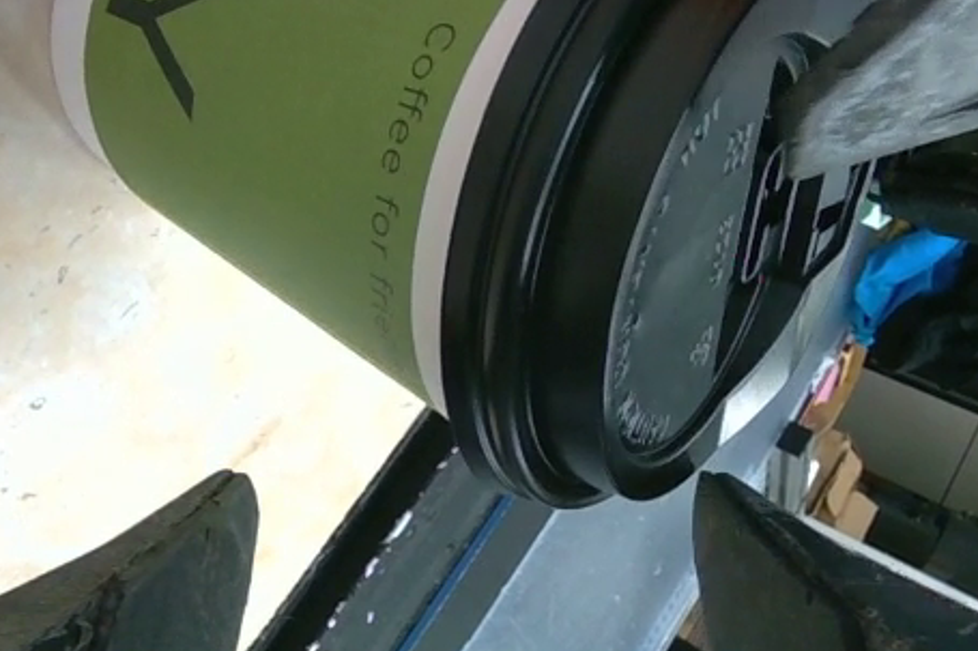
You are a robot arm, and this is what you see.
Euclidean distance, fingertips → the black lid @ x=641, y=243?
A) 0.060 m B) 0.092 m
A
